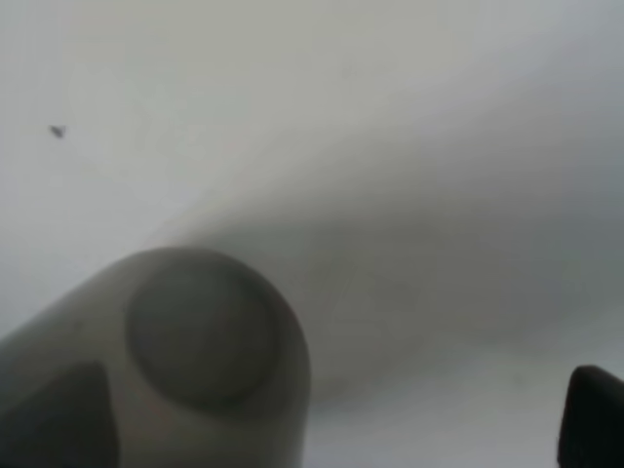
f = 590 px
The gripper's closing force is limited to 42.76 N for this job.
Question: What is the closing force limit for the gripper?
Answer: The gripper's closing force limit is 42.76 N.

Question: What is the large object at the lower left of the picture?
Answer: It is a blurry grey, rounded object with a darker round patch at its end, but exactly what it is isn't clear.

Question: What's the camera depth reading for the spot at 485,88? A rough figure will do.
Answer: approximately 165 millimeters

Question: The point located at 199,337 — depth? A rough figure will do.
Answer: approximately 189 millimeters

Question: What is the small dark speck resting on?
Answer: The small dark speck is on the pale, whitish surface.

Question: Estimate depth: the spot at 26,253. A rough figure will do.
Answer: approximately 186 millimeters

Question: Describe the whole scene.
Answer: The view is a blurry close-up of a pale surface with a soft grey shadow across it. A rounded grey object with a darker circular end fills the lower left, and dark shapes show at the bottom left and right edges. A tiny dark speck sits on the surface toward the upper left.

